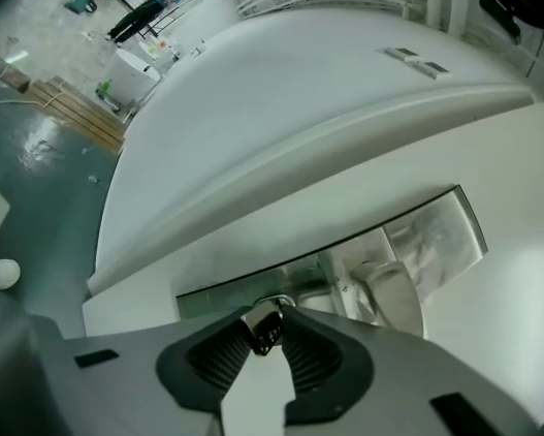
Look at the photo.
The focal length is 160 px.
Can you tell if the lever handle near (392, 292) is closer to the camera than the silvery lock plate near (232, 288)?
Yes.
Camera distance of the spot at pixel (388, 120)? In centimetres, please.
18.6 cm.
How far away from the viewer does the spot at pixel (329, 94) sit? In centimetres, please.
27.0 cm.
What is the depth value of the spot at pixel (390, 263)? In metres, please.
0.101 m.
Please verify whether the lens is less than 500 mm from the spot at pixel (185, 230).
Yes.
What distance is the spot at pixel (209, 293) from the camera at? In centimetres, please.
14.6 cm.
